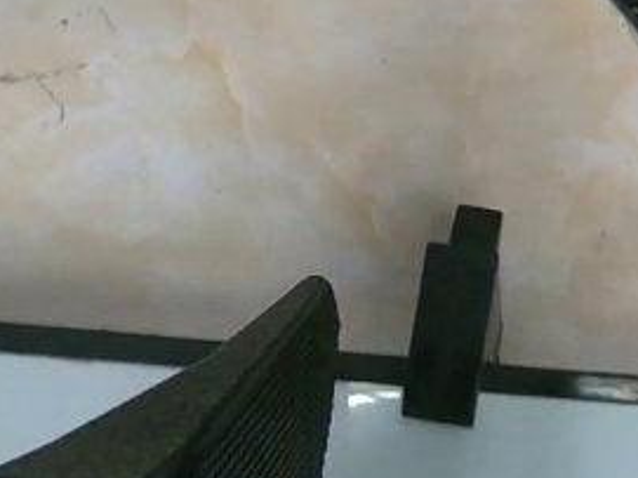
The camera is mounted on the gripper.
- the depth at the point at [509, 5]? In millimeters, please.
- Close to 175 mm.
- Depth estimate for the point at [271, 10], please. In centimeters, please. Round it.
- Roughly 18 cm.
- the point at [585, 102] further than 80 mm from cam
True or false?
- True.
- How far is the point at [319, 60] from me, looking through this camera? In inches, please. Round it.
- I'd estimate 7 in.
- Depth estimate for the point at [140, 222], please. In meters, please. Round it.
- It's roughly 0.21 m from the lens.
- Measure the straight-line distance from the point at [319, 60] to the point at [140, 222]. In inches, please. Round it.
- Best guess: 2 in.
